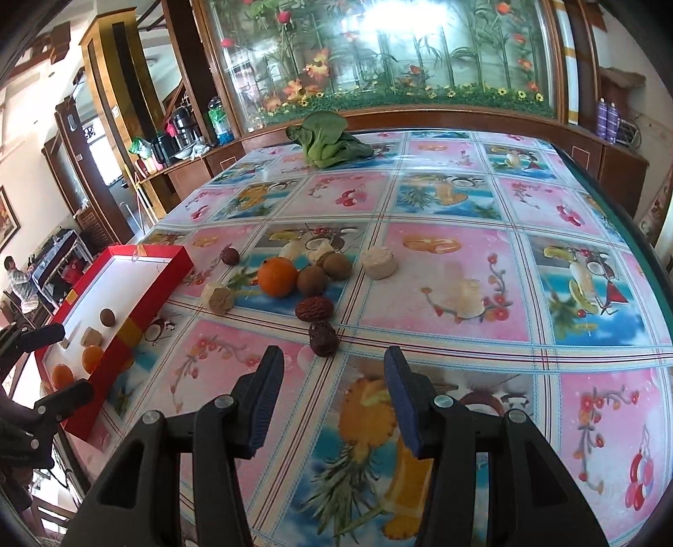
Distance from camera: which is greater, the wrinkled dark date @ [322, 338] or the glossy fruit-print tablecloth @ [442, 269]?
glossy fruit-print tablecloth
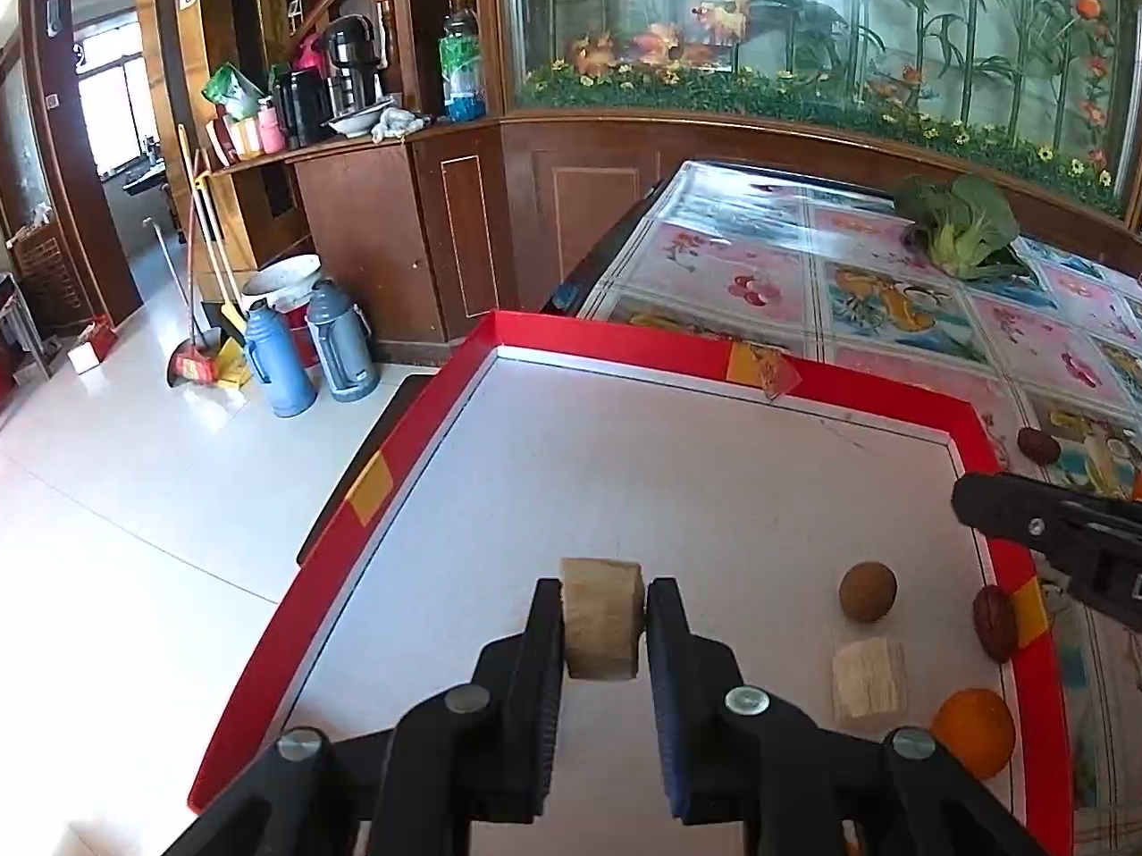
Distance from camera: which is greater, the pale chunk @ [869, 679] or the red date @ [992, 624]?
red date
